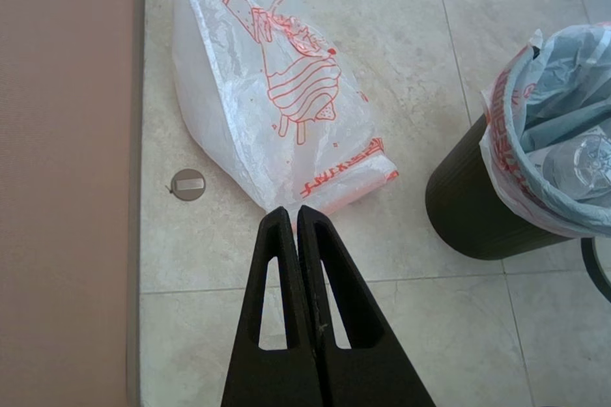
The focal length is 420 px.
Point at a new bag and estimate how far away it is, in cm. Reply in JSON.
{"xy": [284, 110], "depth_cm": 67.9}
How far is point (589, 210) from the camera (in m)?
0.447
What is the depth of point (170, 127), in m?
0.761
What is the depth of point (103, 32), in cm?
59.2
